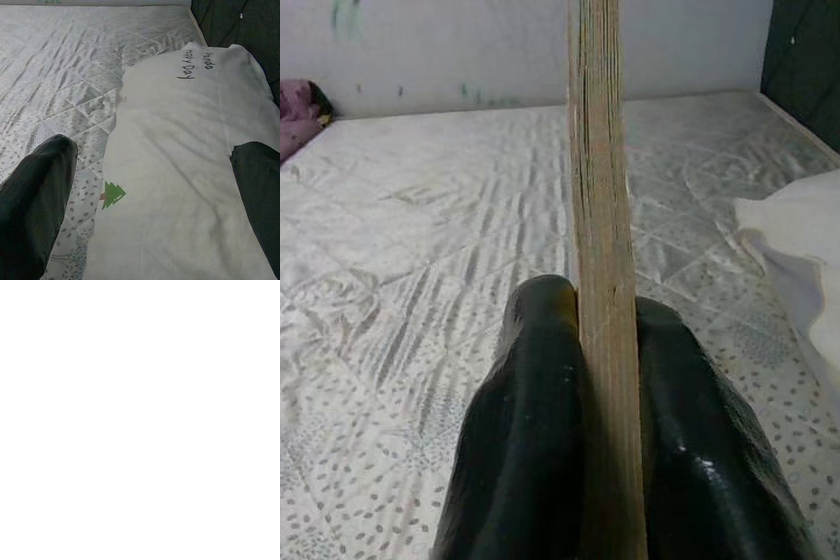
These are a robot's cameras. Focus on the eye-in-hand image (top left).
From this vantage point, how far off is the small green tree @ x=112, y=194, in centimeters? 34.0 cm
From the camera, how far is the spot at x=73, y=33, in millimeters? 1017 mm
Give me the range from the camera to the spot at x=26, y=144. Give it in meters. 0.557 m
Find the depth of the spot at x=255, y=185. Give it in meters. 0.085 m
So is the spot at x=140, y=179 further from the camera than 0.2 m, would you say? yep
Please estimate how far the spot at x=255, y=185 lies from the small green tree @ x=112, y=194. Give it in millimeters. 274 mm
